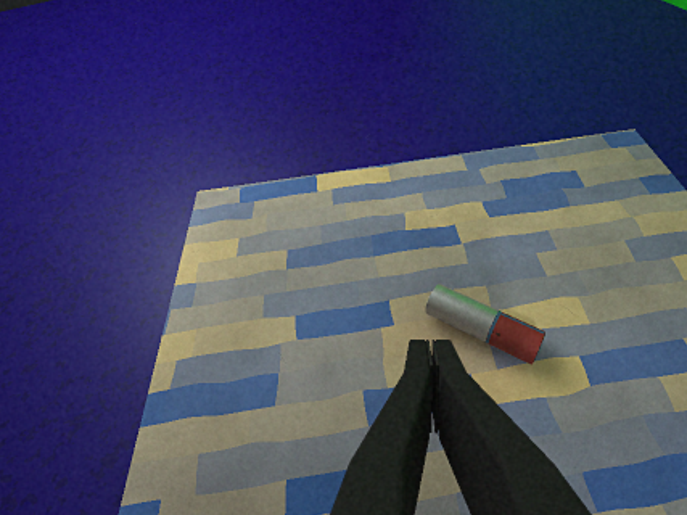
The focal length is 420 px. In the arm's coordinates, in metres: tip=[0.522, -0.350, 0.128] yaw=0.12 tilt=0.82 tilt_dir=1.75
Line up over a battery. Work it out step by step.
Battery: pixel (485, 322)
Spot straight below the gripper: (431, 438)
Offset right in the image: about 0.034 m
Offset up in the image: about 0.058 m
Image right, in the arm's axes = (cos(yaw), sin(yaw)) = (cos(0.12), sin(0.12)) = (0.993, 0.120)
Image up, in the arm's axes = (-sin(yaw), cos(yaw)) = (-0.120, 0.993)
Move = offset right * image right + offset up * image up = 0.034 * (0.993, 0.120) + 0.058 * (-0.120, 0.993) = (0.027, 0.062) m
Target = tip + move = (0.522, -0.350) + (0.027, 0.062) = (0.549, -0.288) m
Length of the move = sqrt(0.027^2 + 0.062^2) = 0.068 m
Lined up before the move (within 0.02 m)? 0.068 >= 0.02, so no
